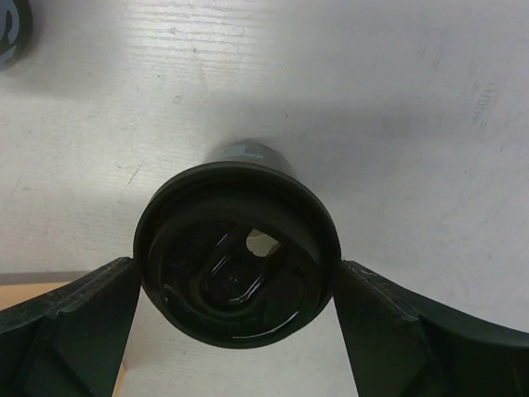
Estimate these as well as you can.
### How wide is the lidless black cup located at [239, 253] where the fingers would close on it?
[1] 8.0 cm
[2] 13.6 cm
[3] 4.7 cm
1

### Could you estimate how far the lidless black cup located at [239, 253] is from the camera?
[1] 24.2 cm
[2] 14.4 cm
2

